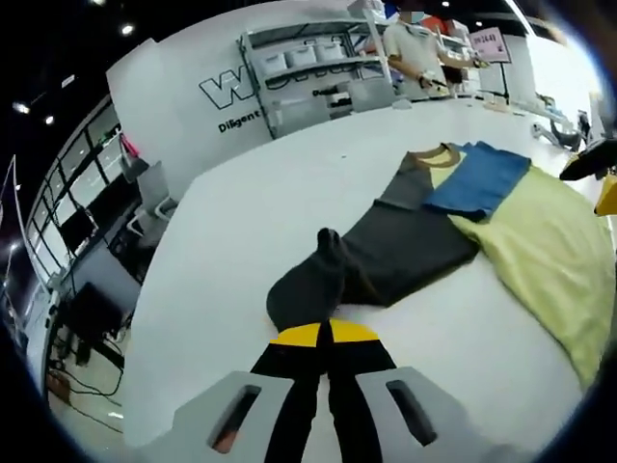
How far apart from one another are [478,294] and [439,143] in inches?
16.00

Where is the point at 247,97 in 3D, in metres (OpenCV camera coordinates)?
(-0.807, -1.624, 2.024)

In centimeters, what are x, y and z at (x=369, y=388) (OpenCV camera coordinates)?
(1.8, 5.1, 5.0)

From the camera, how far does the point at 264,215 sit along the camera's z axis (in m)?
0.33

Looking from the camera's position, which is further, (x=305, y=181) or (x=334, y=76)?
(x=334, y=76)

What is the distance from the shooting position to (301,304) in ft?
0.52

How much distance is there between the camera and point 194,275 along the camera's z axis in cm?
25.6

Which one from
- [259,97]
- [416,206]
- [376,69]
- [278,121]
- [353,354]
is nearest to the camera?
[353,354]

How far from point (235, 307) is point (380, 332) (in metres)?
0.14

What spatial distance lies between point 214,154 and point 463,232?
2606 mm

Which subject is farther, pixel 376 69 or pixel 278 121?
pixel 376 69

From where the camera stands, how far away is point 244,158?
30.82 inches

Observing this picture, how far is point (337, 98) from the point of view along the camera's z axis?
2139 millimetres

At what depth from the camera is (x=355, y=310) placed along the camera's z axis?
15.7cm

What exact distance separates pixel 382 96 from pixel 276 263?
8.182ft

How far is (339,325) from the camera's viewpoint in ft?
0.32

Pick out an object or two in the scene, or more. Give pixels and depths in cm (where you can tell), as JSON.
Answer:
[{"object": "white table", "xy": [251, 222], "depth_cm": 32.5}, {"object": "person", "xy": [415, 48]}]

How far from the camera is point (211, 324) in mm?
181
